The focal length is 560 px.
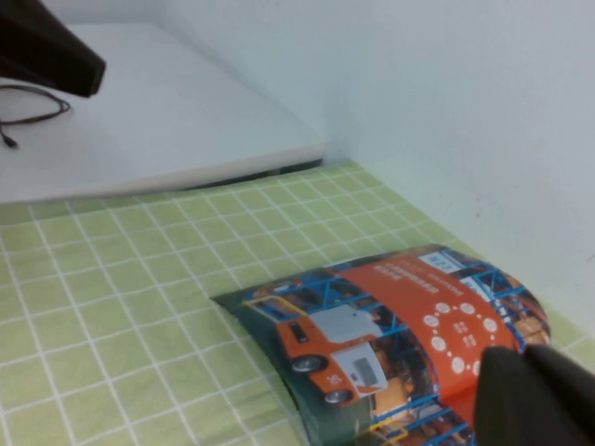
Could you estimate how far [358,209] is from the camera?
0.721 m

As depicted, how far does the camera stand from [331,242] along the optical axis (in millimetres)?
658

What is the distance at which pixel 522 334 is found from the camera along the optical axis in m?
0.539

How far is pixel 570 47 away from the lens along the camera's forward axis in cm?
54.5

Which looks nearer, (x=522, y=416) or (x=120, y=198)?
(x=522, y=416)

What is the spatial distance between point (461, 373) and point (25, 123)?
657 millimetres

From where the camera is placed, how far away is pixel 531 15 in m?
0.566

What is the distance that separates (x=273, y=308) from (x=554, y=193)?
1.075 feet

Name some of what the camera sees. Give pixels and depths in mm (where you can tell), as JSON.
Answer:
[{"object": "thin cable", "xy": [37, 106]}, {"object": "white board", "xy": [140, 122], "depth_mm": 849}]

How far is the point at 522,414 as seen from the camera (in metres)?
0.089

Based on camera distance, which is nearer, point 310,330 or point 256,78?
point 310,330

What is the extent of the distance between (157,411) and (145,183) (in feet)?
1.208

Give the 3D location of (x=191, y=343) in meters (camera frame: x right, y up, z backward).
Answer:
(-0.095, -0.096, -0.508)

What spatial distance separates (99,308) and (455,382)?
327mm

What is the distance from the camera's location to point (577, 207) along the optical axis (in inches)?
23.25

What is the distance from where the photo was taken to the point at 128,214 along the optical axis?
25.32 inches

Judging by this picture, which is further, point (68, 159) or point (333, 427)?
point (68, 159)

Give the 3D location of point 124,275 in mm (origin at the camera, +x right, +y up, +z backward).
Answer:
(-172, -39, -566)
